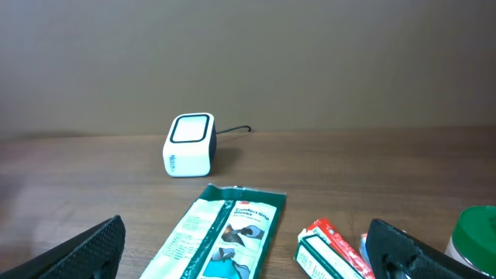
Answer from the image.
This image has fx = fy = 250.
Question: What is the forward (approach-axis) distance from the jaw tips to the green flat package seen at column 225, row 240?
Options: 0.156 metres | 0.036 metres | 0.074 metres | 0.326 metres
Answer: 0.156 metres

Question: Straight-line distance, gripper fingertips to the red-and-white box seen at column 333, row 248?
Options: 0.223 metres | 0.155 metres
Answer: 0.223 metres

Question: side-to-side offset of the green flat package seen at column 225, row 240 from fingertips
Options: right by 0.026 metres | left by 0.026 metres
Answer: left by 0.026 metres

